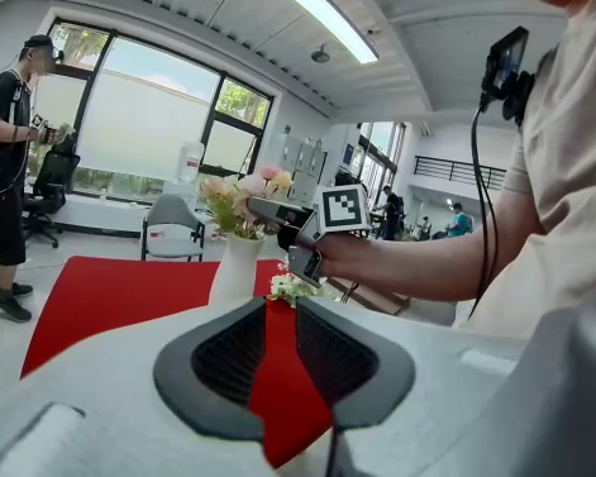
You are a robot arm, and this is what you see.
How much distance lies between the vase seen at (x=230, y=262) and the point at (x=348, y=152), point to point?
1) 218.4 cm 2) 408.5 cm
2) 408.5 cm
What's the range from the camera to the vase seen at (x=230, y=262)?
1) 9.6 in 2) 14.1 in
2) 14.1 in
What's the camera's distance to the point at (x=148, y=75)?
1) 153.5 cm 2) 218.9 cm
1) 153.5 cm
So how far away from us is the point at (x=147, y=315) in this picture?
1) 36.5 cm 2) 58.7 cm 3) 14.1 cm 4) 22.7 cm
1) 36.5 cm
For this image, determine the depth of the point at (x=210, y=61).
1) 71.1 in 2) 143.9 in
1) 71.1 in
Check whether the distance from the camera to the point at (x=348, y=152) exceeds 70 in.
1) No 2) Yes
2) Yes
